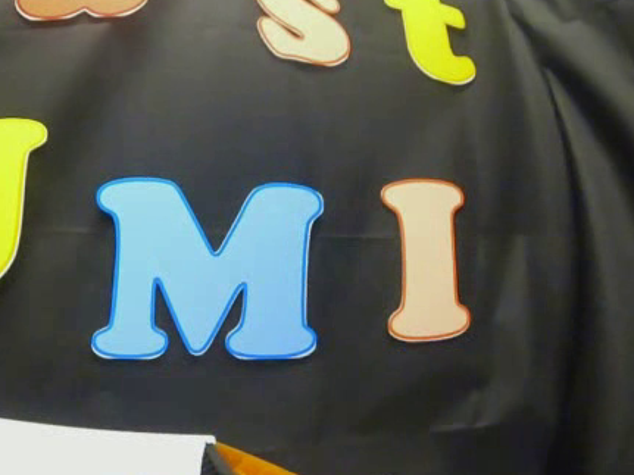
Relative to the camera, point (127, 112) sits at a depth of 655mm.
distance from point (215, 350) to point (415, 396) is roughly 379mm
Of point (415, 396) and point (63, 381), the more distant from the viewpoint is point (415, 396).
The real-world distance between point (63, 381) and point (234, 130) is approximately 511mm.
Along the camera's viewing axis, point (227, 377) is 679mm out.
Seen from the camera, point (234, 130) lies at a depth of 720mm.
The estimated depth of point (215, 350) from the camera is 675mm.
